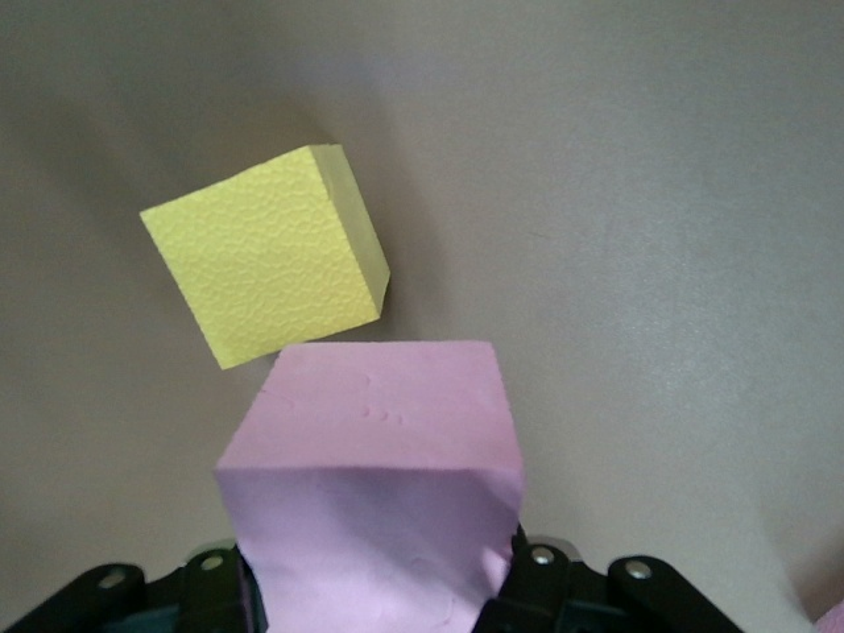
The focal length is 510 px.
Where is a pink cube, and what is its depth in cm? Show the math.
Position in the image: (371, 475)
Endpoints: (220, 487), (522, 487)
Span in pixels = 522 - 220 = 302 px
Real span: about 6.3 cm
Depth = focal length * real span / span in pixels = 510 * 6.3 / 302 = 10.6 cm
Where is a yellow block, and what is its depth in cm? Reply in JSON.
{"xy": [273, 256], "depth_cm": 16.7}
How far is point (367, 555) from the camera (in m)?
0.113
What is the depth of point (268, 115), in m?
0.212
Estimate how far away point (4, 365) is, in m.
0.261
